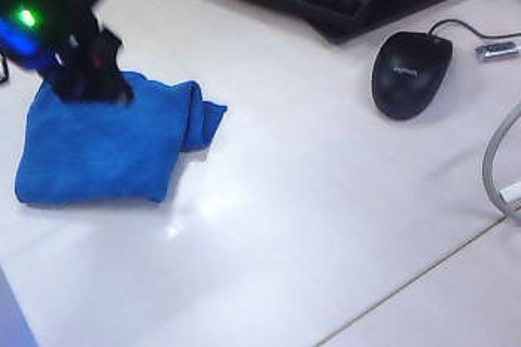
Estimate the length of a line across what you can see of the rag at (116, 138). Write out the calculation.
Real span ≈ 17.0 cm
Edge pixels: (24, 141), (213, 135)
Span in pixels = √((213 − 24)² + (141 − 135)²) = 189 px
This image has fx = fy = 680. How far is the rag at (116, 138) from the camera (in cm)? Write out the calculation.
Depth = focal length × real span ÷ span in pixels = 680 × 17.0 ÷ 189 = 61.2 cm
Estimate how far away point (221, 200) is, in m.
0.56
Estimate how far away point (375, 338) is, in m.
0.47
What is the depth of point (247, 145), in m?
0.60
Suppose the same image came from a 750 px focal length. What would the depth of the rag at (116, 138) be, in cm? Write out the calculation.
Depth = focal length × real span ÷ span in pixels = 750 × 17.0 ÷ 189 = 67.5 cm
